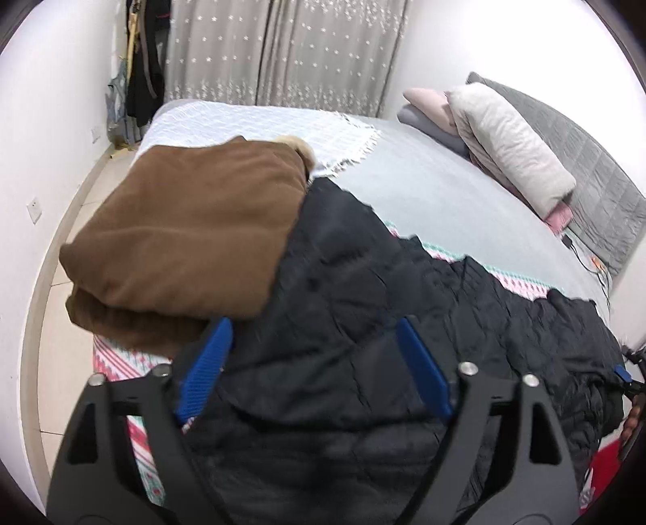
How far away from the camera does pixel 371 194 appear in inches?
25.55

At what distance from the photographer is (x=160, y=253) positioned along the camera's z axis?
0.639 feet

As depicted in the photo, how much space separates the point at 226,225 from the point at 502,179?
5.220 feet

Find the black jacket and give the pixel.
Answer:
(404, 315)

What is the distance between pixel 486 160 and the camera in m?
1.18

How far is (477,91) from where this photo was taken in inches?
43.89

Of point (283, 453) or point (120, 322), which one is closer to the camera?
point (283, 453)

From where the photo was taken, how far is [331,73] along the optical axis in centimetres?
217.9

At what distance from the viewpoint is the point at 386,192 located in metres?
0.68

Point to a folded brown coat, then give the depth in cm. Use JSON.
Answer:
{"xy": [190, 238], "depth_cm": 22.2}

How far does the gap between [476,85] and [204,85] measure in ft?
7.24

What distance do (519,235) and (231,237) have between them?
0.97 m

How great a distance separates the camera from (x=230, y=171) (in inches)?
12.23

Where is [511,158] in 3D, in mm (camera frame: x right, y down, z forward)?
(1158, -594, 1038)

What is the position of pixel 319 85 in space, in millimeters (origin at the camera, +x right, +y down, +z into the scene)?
(45, -1883, 2227)

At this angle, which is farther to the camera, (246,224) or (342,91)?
(342,91)

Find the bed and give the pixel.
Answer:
(444, 194)

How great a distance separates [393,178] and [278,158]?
0.54m

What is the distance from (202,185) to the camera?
288 millimetres

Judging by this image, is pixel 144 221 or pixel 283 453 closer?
pixel 283 453
